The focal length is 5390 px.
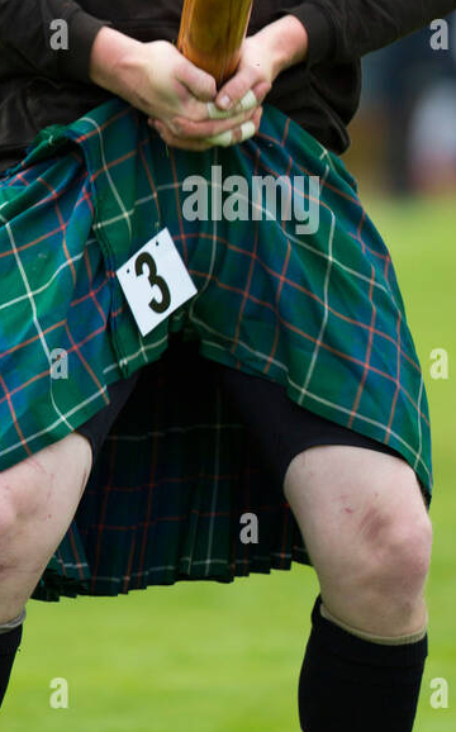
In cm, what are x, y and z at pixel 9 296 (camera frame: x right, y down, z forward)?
(-24, -7, 580)

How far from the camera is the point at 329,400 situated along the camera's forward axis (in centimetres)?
585

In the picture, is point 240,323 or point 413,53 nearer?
point 240,323

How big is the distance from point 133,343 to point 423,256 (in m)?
14.6

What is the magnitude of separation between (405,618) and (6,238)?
0.61 meters

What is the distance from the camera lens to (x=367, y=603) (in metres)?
5.92

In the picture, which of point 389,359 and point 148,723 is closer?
point 389,359

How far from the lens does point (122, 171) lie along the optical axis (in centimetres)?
586

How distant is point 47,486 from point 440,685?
2.94 meters

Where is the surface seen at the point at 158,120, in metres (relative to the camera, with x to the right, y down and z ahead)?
(-0.07, -0.26, 5.79)

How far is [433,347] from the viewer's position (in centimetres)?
1712

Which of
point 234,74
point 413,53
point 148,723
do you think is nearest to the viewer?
point 234,74

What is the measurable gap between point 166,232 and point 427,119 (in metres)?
18.3

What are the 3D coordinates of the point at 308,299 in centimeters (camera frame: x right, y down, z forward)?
(9, -7, 589)

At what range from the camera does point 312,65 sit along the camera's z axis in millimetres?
6107

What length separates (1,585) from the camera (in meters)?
5.67

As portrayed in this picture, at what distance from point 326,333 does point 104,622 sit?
16.6ft

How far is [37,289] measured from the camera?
18.9ft

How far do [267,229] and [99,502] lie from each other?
429 mm

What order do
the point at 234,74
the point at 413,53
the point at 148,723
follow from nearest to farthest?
the point at 234,74 < the point at 148,723 < the point at 413,53

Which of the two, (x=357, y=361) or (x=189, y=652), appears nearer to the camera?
(x=357, y=361)

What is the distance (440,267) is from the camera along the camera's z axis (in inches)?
782

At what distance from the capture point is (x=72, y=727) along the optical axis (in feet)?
30.0
